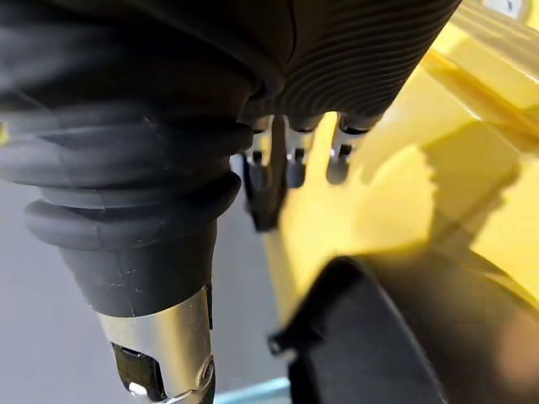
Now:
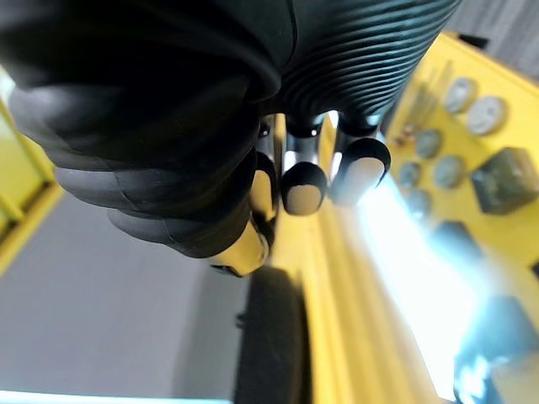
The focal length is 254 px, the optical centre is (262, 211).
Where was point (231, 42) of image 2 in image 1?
on the gripper
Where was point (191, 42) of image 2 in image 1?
on the gripper
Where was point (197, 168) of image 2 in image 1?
on the gripper
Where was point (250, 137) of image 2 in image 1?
on the gripper
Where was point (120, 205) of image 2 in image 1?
on the gripper
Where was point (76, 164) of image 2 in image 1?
on the gripper
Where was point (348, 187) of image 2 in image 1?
moved
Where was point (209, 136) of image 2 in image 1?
on the gripper
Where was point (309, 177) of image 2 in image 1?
moved
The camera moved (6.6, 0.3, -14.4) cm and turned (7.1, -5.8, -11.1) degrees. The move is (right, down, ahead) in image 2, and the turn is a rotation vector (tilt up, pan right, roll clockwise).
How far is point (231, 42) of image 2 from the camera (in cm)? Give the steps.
Match in image 1: it moves with the camera, so can't triangulate
Depth ≈ 5.3 cm
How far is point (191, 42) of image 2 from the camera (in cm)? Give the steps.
Match in image 1: it moves with the camera, so can't triangulate
Depth ≈ 4.9 cm
